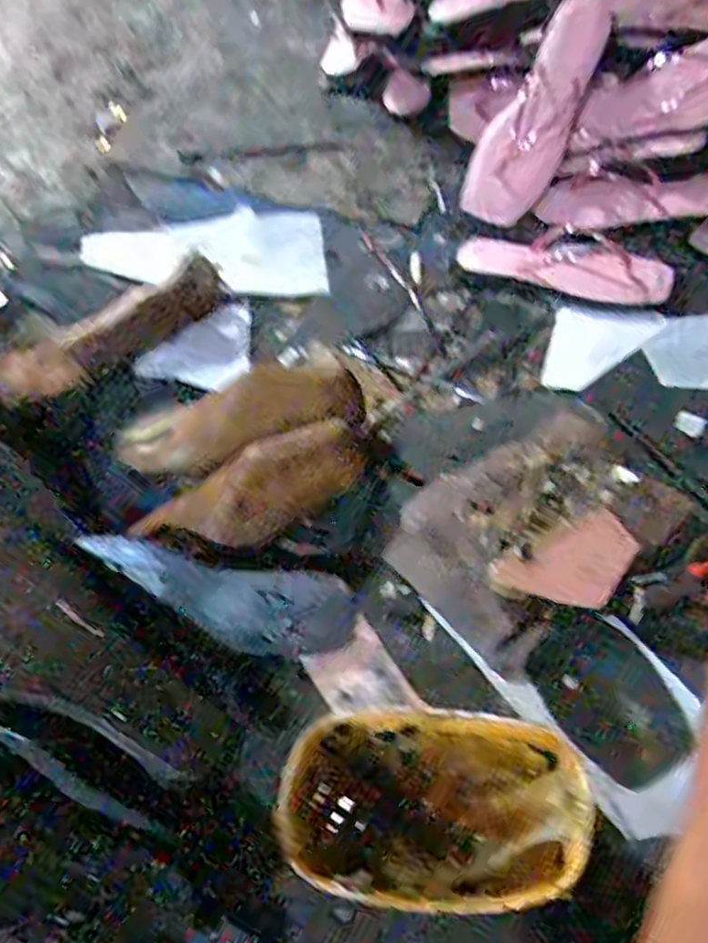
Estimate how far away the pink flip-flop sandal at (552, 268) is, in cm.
85.0
